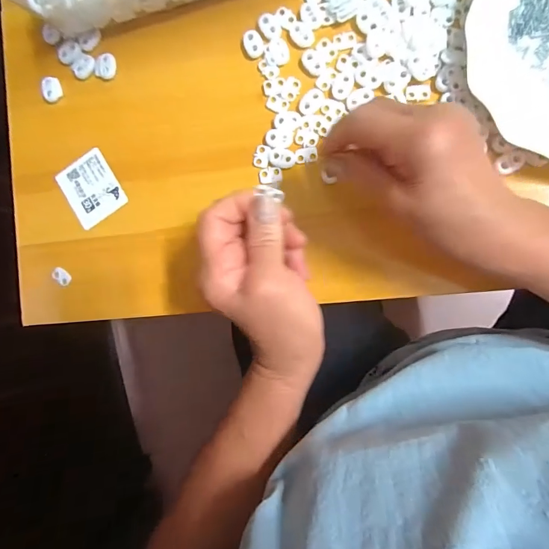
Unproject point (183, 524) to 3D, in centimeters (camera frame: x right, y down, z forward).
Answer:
(-6.9, 19.0, 28.9)

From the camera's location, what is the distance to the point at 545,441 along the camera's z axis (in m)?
0.18

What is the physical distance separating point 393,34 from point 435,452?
0.30 meters

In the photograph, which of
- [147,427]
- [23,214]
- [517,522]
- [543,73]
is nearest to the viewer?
[517,522]

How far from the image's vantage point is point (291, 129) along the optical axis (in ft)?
1.04

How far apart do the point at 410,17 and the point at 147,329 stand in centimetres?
75.7

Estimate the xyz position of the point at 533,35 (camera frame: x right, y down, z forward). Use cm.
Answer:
(19.5, -18.0, 28.7)

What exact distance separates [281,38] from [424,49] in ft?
0.38

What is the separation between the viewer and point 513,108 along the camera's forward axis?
28.3 centimetres

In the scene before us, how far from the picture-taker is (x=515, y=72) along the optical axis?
0.29 meters

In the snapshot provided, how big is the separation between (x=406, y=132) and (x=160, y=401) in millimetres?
822

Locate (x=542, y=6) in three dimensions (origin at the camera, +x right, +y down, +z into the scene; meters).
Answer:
(0.199, -0.200, 0.284)

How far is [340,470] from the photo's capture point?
0.22m

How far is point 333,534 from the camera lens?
19.3cm

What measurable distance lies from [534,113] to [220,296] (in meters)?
0.27

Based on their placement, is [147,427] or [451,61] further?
[147,427]

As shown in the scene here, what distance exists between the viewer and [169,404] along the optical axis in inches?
34.24

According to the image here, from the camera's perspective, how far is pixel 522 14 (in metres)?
0.28

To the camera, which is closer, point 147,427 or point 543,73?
point 543,73

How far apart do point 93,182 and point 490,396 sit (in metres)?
0.36

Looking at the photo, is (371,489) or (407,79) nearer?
(371,489)

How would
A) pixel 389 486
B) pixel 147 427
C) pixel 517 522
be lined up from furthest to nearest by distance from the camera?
pixel 147 427 > pixel 389 486 > pixel 517 522

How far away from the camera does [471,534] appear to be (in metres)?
0.17
